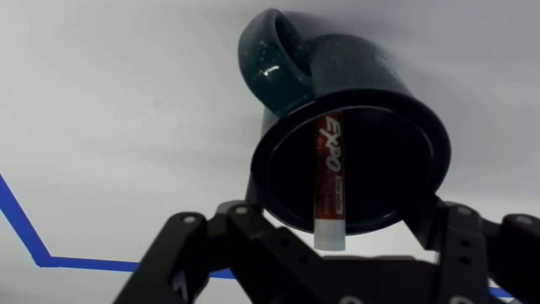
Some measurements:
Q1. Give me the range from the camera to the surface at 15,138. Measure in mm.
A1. Around 265 mm.

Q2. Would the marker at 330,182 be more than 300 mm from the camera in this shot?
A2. no

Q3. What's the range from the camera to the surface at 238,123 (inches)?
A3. Roughly 9.9 in from the viewpoint.

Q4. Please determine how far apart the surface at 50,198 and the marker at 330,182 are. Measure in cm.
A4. ~29.6 cm

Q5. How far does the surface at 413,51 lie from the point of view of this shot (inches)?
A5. Roughly 8.3 in from the viewpoint.

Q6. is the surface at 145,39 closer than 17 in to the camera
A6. yes

